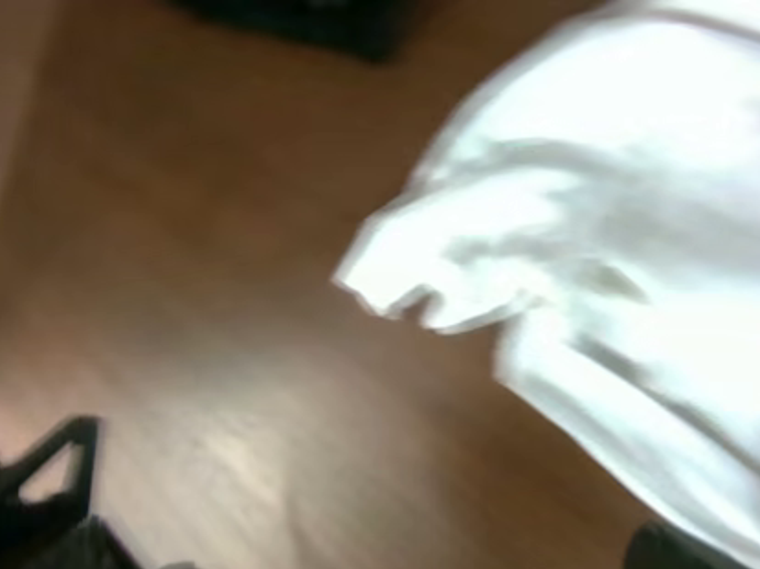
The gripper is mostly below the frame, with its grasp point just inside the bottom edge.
> For alignment with the cloth at x=678, y=202, would you move the gripper left or right?
Right
> How far in the gripper's pointing direction does the cloth at x=678, y=202 lie beyond the fingertips?
223 mm
> Quick one: in the hand's frame, is the cloth at x=678, y=202 up or down from the tool line, and how far?
Up 6 mm
